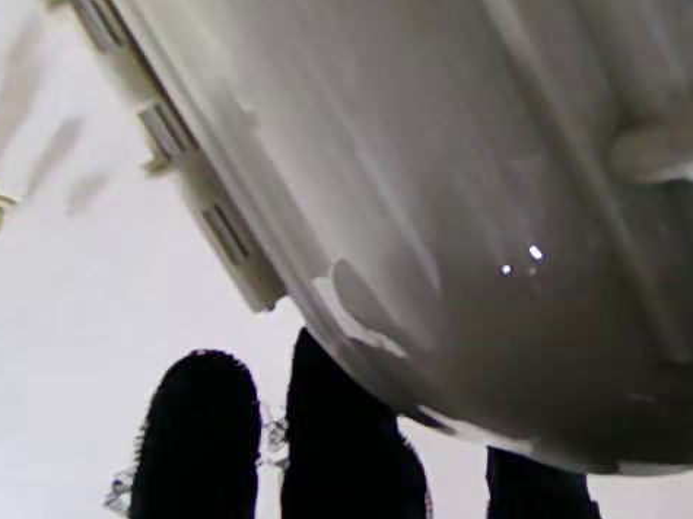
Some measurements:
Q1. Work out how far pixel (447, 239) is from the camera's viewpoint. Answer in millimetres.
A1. about 77 mm

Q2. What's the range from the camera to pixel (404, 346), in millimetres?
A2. about 84 mm

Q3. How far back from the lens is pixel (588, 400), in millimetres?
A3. about 78 mm

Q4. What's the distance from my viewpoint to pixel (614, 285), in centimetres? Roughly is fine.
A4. about 7 cm

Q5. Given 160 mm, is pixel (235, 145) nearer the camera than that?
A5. yes

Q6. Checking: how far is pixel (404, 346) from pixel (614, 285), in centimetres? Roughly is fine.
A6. about 2 cm

